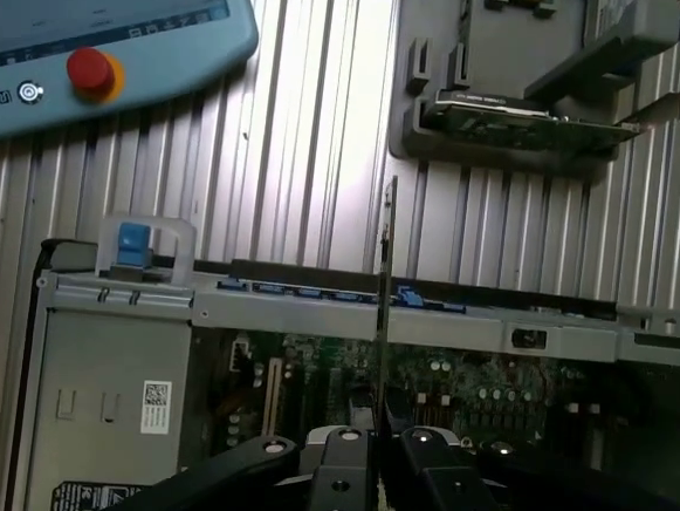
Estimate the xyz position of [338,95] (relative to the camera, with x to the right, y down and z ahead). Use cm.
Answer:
(-0.1, -13.8, 40.2)

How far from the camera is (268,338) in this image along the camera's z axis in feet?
1.219

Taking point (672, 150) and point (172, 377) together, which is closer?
point (172, 377)

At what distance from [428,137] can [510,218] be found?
0.376 feet

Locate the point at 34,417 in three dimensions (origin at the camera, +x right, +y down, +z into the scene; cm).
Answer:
(-14.2, 7.6, 21.0)

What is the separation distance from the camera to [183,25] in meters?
0.351

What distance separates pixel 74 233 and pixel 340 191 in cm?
21.9

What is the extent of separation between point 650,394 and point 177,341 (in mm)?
350

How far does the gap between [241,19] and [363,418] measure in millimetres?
328

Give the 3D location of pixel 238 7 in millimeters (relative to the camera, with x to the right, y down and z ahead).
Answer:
(-77, -188, 353)

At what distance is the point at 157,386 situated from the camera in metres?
0.219

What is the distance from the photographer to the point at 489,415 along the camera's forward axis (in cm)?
39.2

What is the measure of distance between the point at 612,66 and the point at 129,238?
0.336 meters

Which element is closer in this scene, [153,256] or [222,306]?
[222,306]

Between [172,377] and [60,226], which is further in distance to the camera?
[60,226]

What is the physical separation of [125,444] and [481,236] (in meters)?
0.323

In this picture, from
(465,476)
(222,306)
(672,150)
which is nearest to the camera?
(465,476)

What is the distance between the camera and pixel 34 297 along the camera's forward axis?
209 mm

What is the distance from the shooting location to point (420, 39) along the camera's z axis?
394mm

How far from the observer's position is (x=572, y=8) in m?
0.423

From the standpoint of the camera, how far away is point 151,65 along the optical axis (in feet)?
1.129

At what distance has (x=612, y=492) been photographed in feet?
0.272

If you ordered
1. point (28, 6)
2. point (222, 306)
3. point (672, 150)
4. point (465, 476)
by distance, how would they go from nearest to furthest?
point (465, 476) < point (222, 306) < point (28, 6) < point (672, 150)
